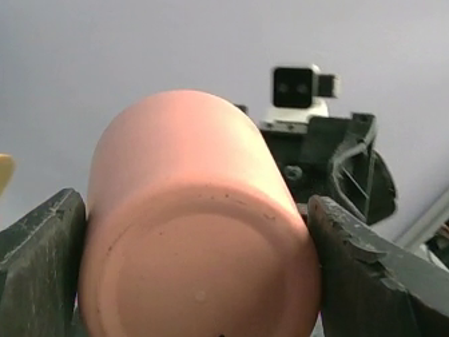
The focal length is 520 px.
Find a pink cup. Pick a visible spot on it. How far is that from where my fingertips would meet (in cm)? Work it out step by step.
Where the fingertips would meet: at (201, 201), depth ≈ 14.9 cm
Pink cup: at (201, 281), depth ≈ 12.1 cm
Forward = object depth - fingertip depth = 12.1 - 14.9 = -2.8 cm
Right of the fingertips ≈ 0.0 cm
Down from the fingertips ≈ 1.5 cm
Distance = sqrt(forward^2 + right^2 + down^2) = sqrt((-2.8)^2 + 0.0^2 + 1.5^2) = 3.2 cm
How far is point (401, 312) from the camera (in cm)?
8.1
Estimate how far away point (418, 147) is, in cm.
82.6
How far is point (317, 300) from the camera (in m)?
0.12
